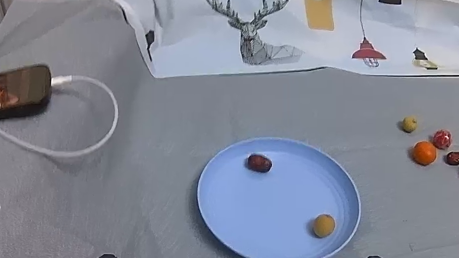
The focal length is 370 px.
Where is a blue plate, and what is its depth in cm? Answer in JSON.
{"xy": [255, 235], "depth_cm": 42.5}
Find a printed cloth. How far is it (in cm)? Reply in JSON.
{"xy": [329, 27], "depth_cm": 73.6}
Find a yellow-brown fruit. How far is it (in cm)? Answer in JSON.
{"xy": [323, 224], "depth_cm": 42.5}
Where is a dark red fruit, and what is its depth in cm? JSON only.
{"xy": [258, 162], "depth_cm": 48.8}
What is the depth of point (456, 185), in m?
0.505
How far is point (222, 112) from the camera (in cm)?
58.6
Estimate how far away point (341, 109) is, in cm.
61.1
